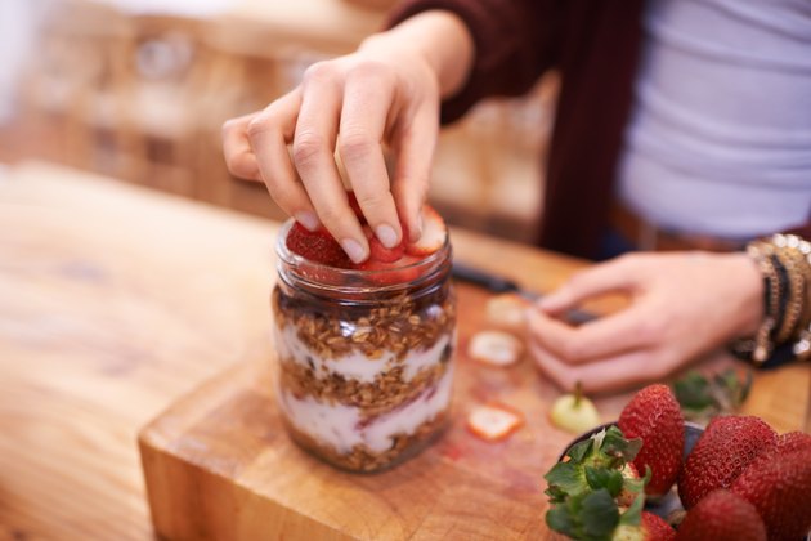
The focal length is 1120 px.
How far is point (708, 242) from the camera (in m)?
0.665
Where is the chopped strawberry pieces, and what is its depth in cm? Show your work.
Location: (494, 421)
Endpoints: (467, 423), (523, 420)
Apparent size = √((523 - 467)² + (423 - 420)²) = 56 px
Real size ≈ 2.6 cm
Depth = focal length × real size / apparent size = 1120 × 2.6 / 56 = 52.0 cm
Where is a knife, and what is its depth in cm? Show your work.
Location: (510, 287)
Endpoints: (453, 267), (595, 318)
Apparent size = √((595 - 453)² + (318 - 267)²) = 151 px
Real size ≈ 8.6 cm
Depth = focal length × real size / apparent size = 1120 × 8.6 / 151 = 63.8 cm
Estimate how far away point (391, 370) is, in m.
0.459
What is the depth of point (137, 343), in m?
0.612
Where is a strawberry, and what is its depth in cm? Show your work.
Location: (655, 434)
Endpoints: (649, 385), (663, 493)
Apparent size = √((663 - 649)² + (493 - 385)²) = 109 px
Real size ≈ 4.2 cm
Depth = focal length × real size / apparent size = 1120 × 4.2 / 109 = 43.2 cm
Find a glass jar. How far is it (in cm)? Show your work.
Location: (364, 357)
Endpoints: (359, 272), (370, 470)
Apparent size = √((370 - 359)² + (470 - 272)²) = 198 px
Real size ≈ 8.2 cm
Depth = focal length × real size / apparent size = 1120 × 8.2 / 198 = 46.4 cm
